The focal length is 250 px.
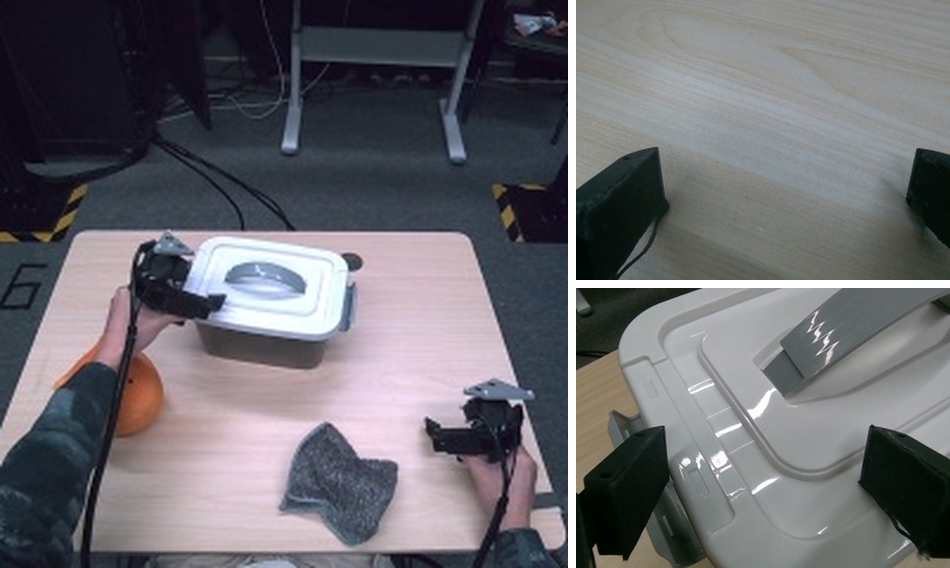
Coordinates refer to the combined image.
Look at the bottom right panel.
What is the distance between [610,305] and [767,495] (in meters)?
1.68

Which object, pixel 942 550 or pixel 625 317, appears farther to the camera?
pixel 625 317

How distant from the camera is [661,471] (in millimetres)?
91

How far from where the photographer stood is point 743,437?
0.410 ft

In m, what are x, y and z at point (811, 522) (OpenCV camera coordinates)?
(0.018, 0.036, 0.097)

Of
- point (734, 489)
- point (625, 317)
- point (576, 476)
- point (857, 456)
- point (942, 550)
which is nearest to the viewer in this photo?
point (942, 550)

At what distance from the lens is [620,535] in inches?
2.52

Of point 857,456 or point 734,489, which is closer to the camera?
point 734,489

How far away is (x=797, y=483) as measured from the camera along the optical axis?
0.11 metres

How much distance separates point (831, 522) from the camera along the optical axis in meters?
0.10

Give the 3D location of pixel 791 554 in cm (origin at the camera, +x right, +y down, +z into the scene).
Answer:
(0.9, 4.3, 8.6)

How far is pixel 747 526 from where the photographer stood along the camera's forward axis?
0.292 feet

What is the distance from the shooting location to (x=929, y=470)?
0.237ft

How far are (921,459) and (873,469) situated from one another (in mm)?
21

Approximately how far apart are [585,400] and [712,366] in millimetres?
203

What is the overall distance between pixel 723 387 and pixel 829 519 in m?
0.09

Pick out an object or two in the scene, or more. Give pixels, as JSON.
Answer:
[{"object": "grey side latch", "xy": [671, 533]}, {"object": "grey handle", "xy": [857, 323]}]

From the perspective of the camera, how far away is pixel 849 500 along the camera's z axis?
0.332 feet
